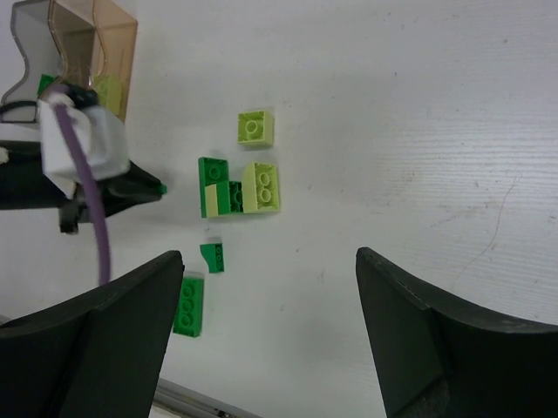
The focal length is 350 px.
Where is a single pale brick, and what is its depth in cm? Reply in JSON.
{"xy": [255, 128], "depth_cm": 35.5}
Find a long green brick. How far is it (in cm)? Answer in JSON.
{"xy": [189, 305], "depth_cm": 37.8}
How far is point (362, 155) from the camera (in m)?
0.319
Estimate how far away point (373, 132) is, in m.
0.316
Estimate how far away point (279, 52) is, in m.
0.359
